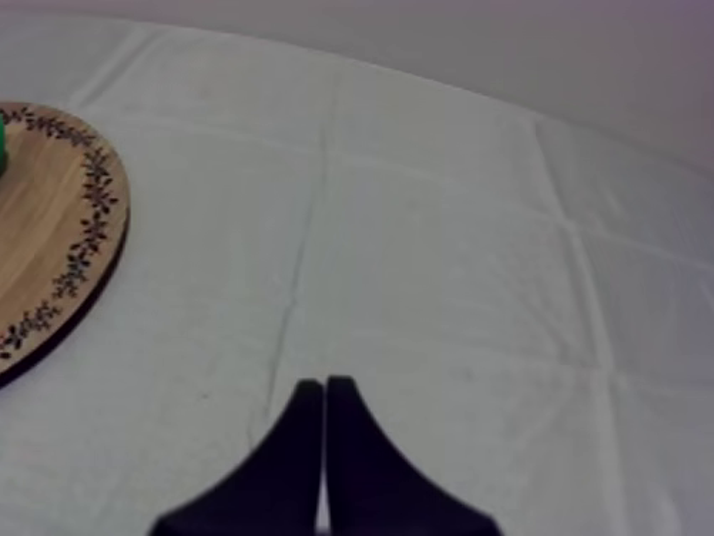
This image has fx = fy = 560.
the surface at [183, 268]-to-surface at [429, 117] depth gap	210 mm.
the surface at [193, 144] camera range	434 mm.
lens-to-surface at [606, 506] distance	288 mm.
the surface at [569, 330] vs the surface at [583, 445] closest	The surface at [583, 445].
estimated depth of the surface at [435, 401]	319 mm.
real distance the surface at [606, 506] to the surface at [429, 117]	404 mm.
